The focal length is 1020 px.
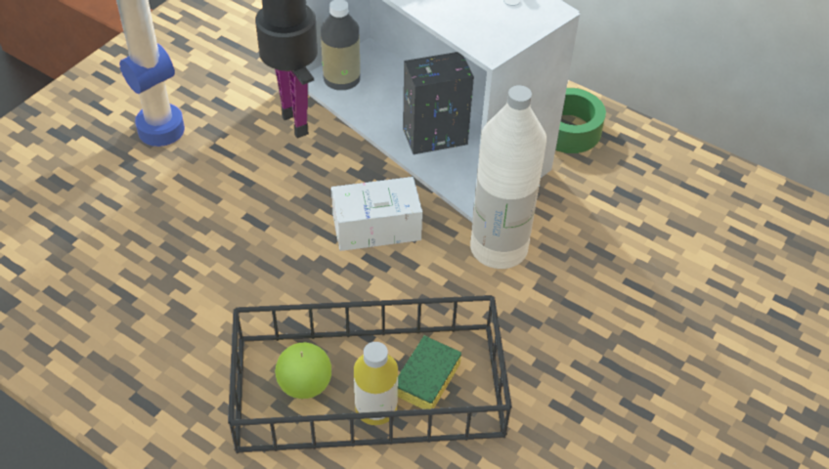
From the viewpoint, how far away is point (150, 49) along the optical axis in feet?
5.051

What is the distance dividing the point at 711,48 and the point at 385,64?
0.604 m

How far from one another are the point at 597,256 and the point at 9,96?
193.1cm

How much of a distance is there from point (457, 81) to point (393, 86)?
230 mm

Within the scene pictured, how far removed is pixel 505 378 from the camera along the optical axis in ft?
4.287

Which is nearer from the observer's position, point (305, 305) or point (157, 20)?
point (305, 305)

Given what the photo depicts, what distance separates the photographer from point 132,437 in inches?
52.26

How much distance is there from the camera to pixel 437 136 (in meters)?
1.643

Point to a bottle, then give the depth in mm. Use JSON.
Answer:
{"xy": [340, 48], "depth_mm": 1687}

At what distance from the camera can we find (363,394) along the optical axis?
129.6cm

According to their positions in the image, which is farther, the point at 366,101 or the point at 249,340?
the point at 366,101

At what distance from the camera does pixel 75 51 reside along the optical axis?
2673mm

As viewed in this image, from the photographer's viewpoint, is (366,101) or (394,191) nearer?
(394,191)

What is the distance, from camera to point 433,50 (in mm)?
1727

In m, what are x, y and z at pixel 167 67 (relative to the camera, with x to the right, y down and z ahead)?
(-0.384, -0.259, 1.581)

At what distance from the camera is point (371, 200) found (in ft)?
4.973

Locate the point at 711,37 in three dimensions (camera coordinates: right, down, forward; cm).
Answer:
(54.3, -36.0, 185.8)

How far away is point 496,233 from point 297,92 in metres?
0.403
